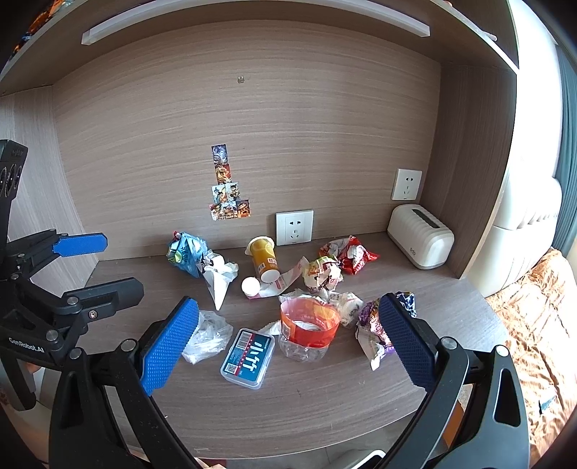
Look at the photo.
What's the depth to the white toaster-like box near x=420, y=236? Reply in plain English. Somewhere near 43.3 cm.
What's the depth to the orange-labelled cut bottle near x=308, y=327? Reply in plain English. Somewhere near 24.2 cm.
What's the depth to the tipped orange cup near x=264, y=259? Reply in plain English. Somewhere near 42.0 cm.
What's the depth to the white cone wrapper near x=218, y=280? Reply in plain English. Somewhere near 37.4 cm.
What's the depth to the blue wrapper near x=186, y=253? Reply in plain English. Somewhere near 41.1 cm.
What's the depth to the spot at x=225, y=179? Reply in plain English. Somewhere near 41.9 cm.
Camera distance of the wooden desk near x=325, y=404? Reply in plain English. About 23.2 cm from the camera.
